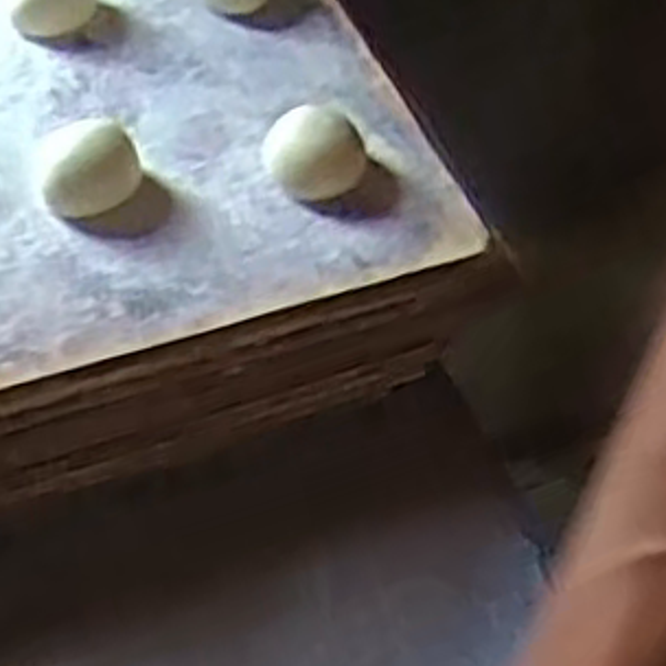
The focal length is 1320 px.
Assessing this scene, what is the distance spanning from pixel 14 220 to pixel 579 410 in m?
1.132

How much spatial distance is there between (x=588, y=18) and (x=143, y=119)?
730mm

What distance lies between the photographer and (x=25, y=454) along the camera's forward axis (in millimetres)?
523

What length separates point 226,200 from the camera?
1.830 ft

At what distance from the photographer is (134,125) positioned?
58.2cm

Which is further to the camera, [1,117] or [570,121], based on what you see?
[570,121]

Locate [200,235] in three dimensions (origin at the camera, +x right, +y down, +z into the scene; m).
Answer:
(-0.055, -0.040, 0.544)

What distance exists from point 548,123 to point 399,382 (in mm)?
746

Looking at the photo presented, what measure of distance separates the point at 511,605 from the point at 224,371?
0.488 feet

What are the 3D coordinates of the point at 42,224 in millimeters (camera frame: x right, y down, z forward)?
(-120, -45, 540)

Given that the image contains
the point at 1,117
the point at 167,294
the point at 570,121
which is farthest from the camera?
the point at 570,121

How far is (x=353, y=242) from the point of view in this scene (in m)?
0.546

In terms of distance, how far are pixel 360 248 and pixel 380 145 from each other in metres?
0.066

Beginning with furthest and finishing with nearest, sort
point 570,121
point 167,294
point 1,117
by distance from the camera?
point 570,121
point 1,117
point 167,294

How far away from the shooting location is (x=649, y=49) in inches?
50.60

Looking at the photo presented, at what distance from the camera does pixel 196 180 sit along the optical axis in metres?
0.565

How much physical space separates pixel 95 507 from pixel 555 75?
2.665 feet

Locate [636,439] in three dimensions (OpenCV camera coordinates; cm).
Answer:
(10.2, 3.6, 45.0)

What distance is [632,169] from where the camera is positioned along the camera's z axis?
1.385 meters

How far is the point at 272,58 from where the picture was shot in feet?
2.047

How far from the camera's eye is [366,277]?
21.13 inches
